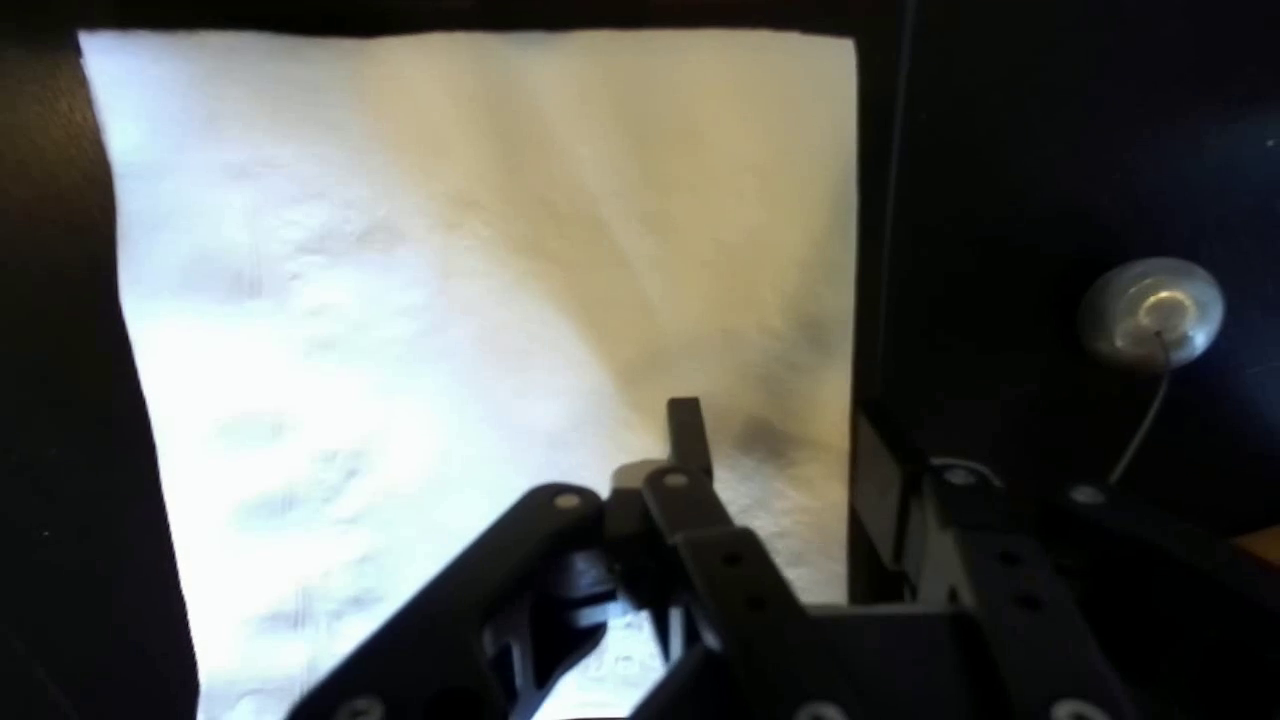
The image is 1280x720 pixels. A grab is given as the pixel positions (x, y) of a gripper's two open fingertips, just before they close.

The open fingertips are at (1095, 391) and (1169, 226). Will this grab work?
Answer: Yes

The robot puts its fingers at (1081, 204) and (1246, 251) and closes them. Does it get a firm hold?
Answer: No

